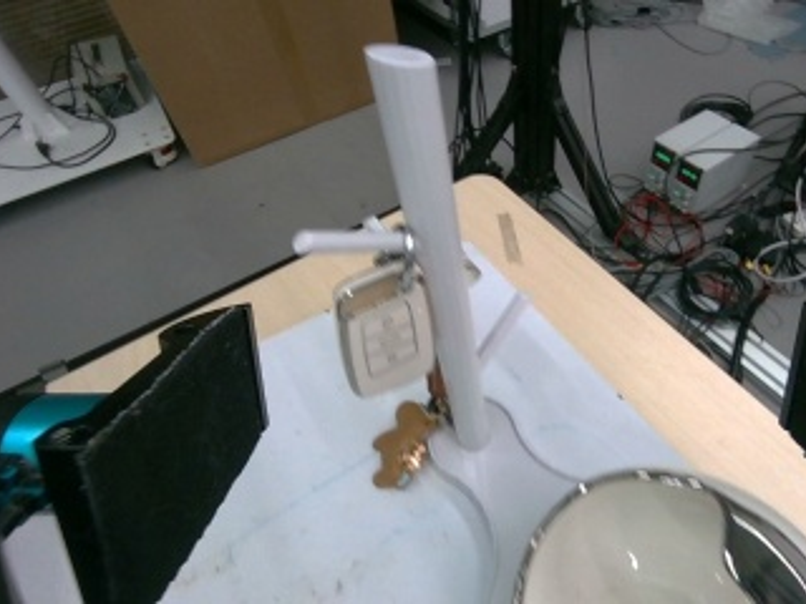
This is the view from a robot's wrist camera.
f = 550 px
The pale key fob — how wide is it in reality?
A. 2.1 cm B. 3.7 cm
B
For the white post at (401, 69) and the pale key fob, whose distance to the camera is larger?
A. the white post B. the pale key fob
B
